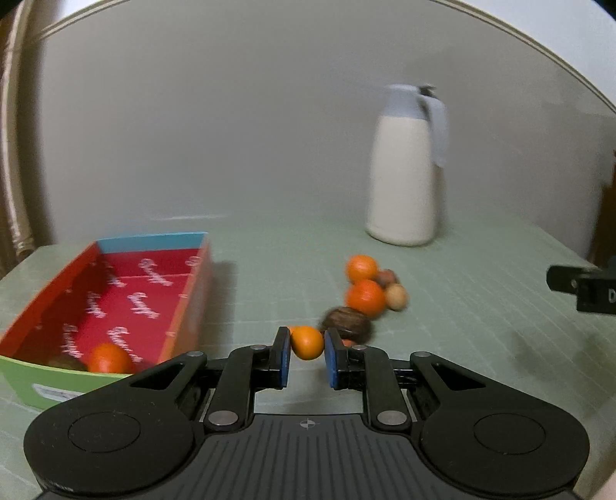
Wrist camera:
distance from pixel <275, 132> to pixel <165, 159> (mm)? Reply in plain English.
The distance of pixel <275, 132> from pixel <165, 159> is about 214mm.
distance from pixel <350, 326> to pixel <189, 347> (mm)? Reply in plain English.
The distance of pixel <350, 326> from pixel <189, 347> is about 132mm.
distance from pixel <203, 117> to pixel <244, 487> (mm)? Reply in plain English.
The distance of pixel <203, 117> from pixel <244, 487> is about 539mm.
Taking pixel <350, 326> as the reference, how far behind it is pixel <203, 117> in depth (mm)? Reply in plain English.
Along the viewing axis, pixel <203, 117> lies beyond pixel <350, 326> by 208mm.
What's the distance from my viewpoint to pixel <532, 165> (mm)? Reply in plain English.
From the viewpoint of this photo, pixel <532, 165> is 549mm away.
As seen in the photo, which lies farther from the camera: pixel <244, 487> or pixel <165, 159>? Reply in plain English.
Seen from the camera, of pixel <244, 487> and pixel <165, 159> the further one is pixel <165, 159>.
From where this photo was taken, how far away is pixel <189, 347> (mm)? Reply in plain English.
In camera coordinates, pixel <189, 347> has a depth of 201mm.
depth from camera for pixel <275, 132>
Give it in mm. Reply in plain English.
In this image, the depth of pixel <275, 132> is roughly 474mm.
